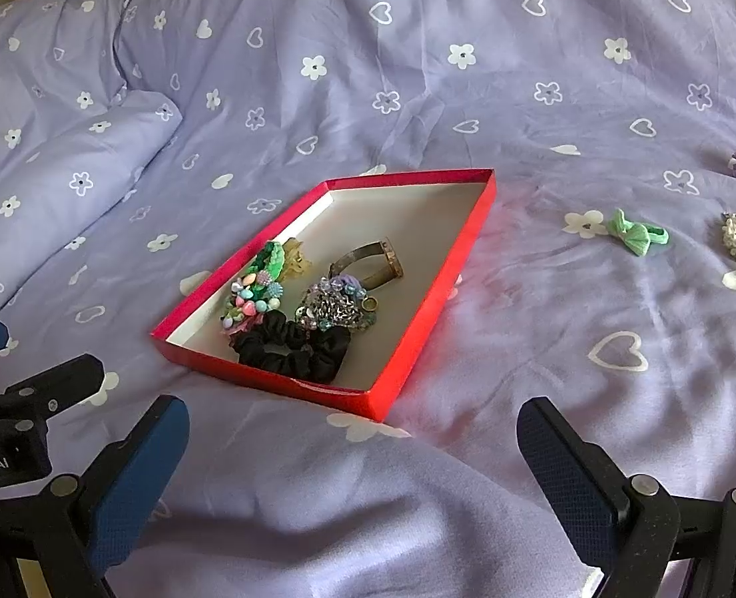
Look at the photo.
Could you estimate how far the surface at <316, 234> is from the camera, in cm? 43.2 cm
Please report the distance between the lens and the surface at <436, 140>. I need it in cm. 51.0 cm
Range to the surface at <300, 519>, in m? 0.152 m
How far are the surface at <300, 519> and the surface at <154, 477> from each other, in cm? 9.2 cm
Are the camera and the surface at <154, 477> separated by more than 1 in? Yep
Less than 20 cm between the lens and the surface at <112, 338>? Nope
